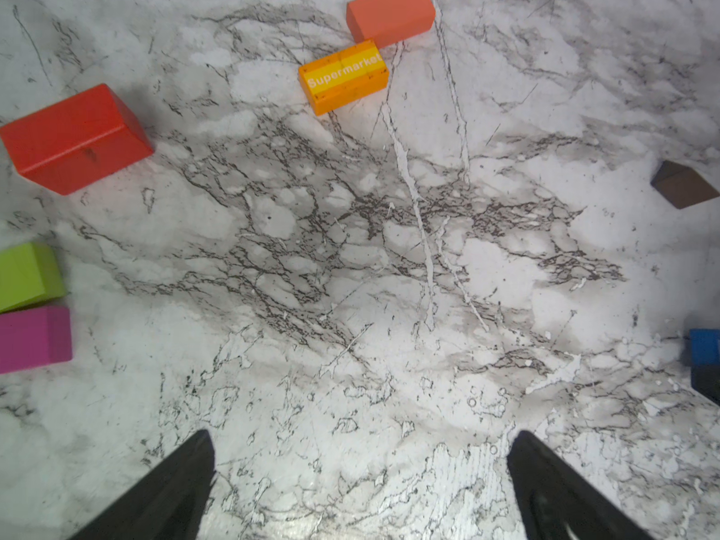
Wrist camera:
> If a tool must reach the red slab seen at <70, 144> from the side not facing the orange slab seen at <383, 17>, is that right or left, from the camera's view?
A. right
B. left
B.
> After rotating the image a quarter turn to the right, would the dark brown cube seen at <677, 182> sit below or above the orange slab seen at <383, 17>?
A. above
B. below
B.
> If a zoomed-in crop is centered on the yellow-orange block seen at <346, 76> and I want it on the red slab seen at <70, 144> instead, which way do I slide the crop, right or left?
A. right
B. left
B.
> If this photo were rotated a full 360 degrees, would the dark brown cube seen at <677, 182> end up to the right or left of the yellow-orange block seen at <346, 76>?
A. right
B. left
A.
